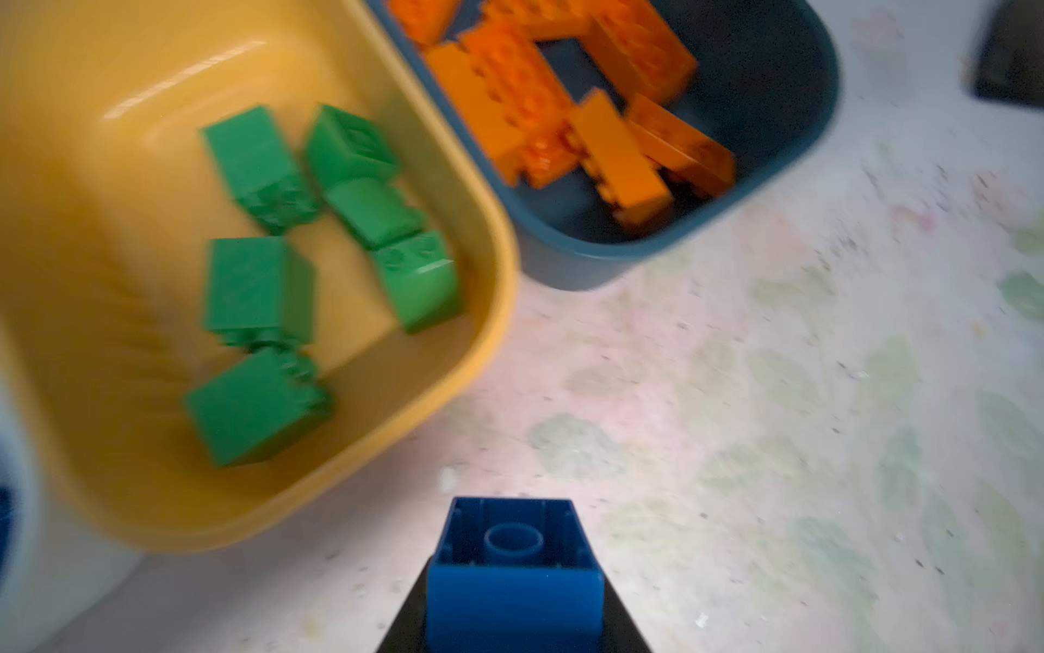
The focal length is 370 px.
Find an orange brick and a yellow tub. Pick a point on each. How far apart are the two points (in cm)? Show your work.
Orange brick: pixel (672, 141), depth ~ 18.2 cm
Yellow tub: pixel (117, 73), depth ~ 18.2 cm
Gap in the image plane ~ 27.7 cm
Depth gap = 18.2 - 18.2 = 0.0 cm
Total distance = sqrt(gap in the image plane**2 + depth gap**2) = sqrt(27.7**2 + 0.0**2) = 27.7 cm
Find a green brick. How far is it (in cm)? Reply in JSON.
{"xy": [262, 277], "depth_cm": 15.1}
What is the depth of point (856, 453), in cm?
19.4
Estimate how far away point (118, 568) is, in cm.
15.9
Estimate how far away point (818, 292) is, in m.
0.208
